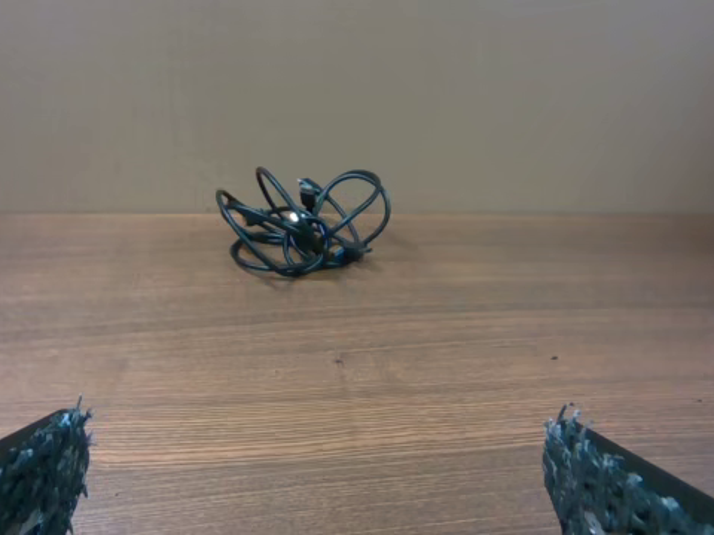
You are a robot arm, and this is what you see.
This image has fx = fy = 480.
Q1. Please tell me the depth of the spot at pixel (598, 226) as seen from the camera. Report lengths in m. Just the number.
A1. 0.670

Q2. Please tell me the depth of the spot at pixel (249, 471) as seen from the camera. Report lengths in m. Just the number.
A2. 0.281

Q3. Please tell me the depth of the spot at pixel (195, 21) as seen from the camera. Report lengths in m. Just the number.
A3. 0.503

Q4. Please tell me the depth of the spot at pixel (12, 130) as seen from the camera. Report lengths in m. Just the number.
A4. 0.520

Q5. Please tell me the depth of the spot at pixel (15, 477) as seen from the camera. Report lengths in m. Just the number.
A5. 0.069

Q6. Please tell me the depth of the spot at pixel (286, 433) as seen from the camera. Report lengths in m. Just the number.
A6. 0.309

